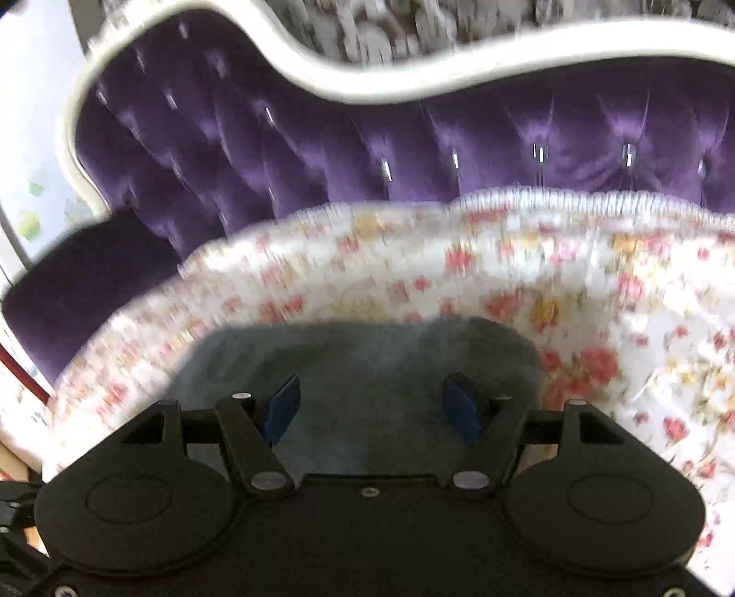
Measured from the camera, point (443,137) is 33.5 cm away.
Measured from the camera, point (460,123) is 31.7 cm away.
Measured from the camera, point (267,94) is 39.8 cm away.
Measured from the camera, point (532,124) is 27.2 cm away.
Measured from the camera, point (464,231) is 27.9 cm away.
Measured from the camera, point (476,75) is 28.7 cm away.
